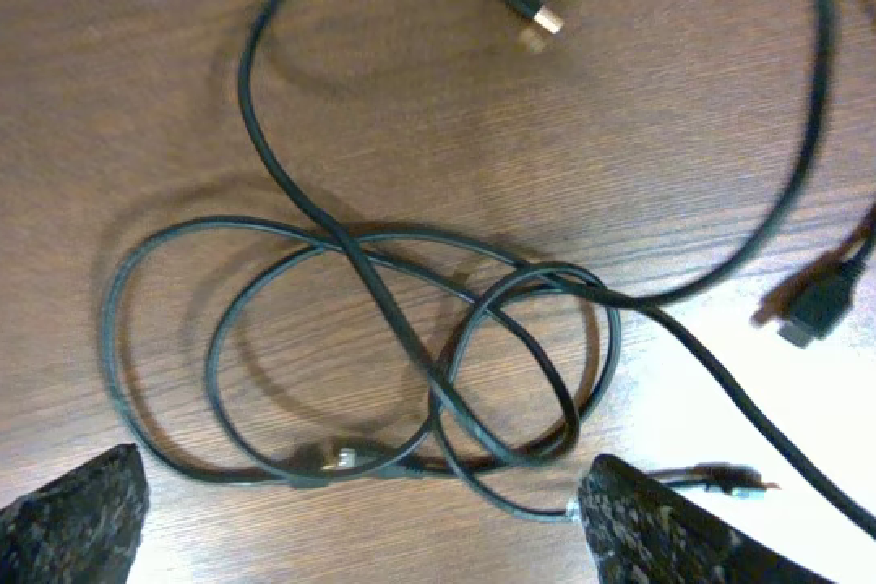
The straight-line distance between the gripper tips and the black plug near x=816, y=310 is 0.29 m.
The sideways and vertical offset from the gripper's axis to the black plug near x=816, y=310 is 0.23 m to the right and 0.05 m down.
